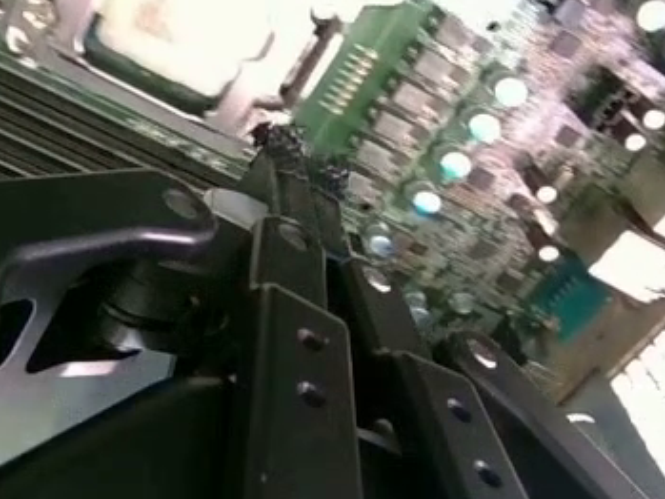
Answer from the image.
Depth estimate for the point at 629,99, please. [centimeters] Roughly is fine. 22 cm
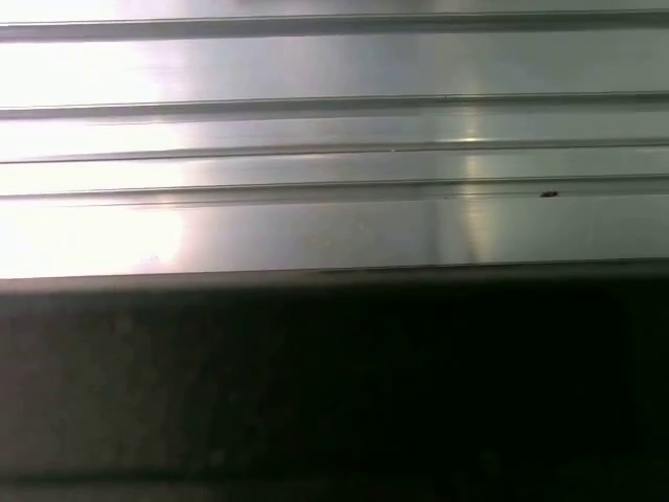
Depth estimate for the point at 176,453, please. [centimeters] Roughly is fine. 17 cm
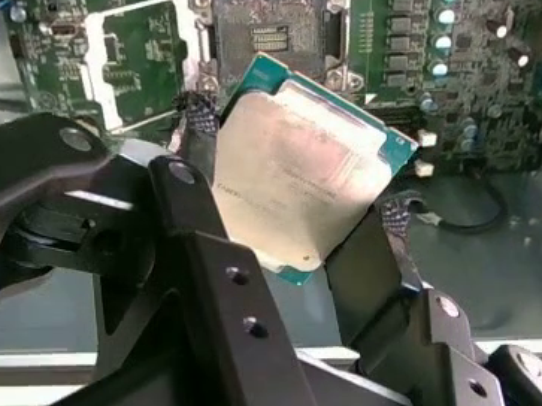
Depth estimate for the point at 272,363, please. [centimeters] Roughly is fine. 7 cm
